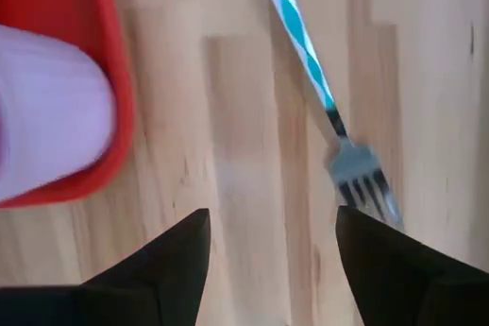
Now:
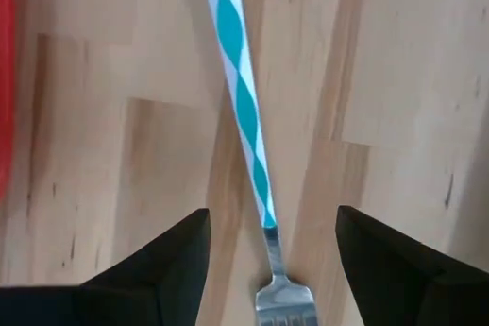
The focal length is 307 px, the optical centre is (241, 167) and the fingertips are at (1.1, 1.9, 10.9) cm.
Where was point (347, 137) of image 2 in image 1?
[376, 16]
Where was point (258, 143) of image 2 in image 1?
[306, 41]
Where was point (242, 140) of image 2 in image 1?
[292, 41]
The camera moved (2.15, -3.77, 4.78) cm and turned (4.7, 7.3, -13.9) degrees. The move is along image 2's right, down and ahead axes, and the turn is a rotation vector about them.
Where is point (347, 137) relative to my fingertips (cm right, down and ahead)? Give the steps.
In image 1: (376, 16)
Lens distortion: small
With the camera's turn undone = (376, 16) rotated by (-4.7, -7.3, 13.9) degrees = (355, 81)
Parallax in y = 81 − 137 = -56 px
Pixels from centre = 81 − 167 = -86 px
Depth = (focal length × move down − pixels from centre × move ahead) / parallax = (307 × (-3.77) − (-86) × 4.78) / (-56) = (-1157.39 − (-411.08)) / (-56) = -746.31 / (-56) = 13.3 cm
Right of the camera = (x − centre x) × depth / focal length = (347 − 241) × 13.3 / 307 = 4.6 cm
Down from the camera = (y − centre y) × depth / focal length = (137 − 167) × 13.3 / 307 = -1.3 cm
From the fingertips = (right, down, depth) − fingertips = (4.6, -1.3, 13.3) − (1.1, 1.9, 10.9) = (3.5, -3.2, 2.4) cm
Is that point where the fingertips would close? no
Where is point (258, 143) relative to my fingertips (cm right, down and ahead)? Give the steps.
In image 1: (306, 41)
Lens distortion: small
With the camera's turn undone = (306, 41) rotated by (-4.7, -7.3, 13.9) degrees = (289, 85)
Parallax in y = 85 − 143 = -58 px
Pixels from centre = 85 − 167 = -82 px
Depth = (focal length × move down − pixels from centre × move ahead) / parallax = (307 × (-3.77) − (-82) × 4.78) / (-58) = (-1157.39 − (-391.96)) / (-58) = -765.43 / (-58) = 13.2 cm
Right of the camera = (x − centre x) × depth / focal length = (258 − 241) × 13.2 / 307 = 0.7 cm
Down from the camera = (y − centre y) × depth / focal length = (143 − 167) × 13.2 / 307 = -1.0 cm
From the fingertips = (right, down, depth) − fingertips = (0.7, -1.0, 13.2) − (1.1, 1.9, 10.9) = (-0.4, -2.9, 2.3) cm
Is that point where the fingertips would close? no
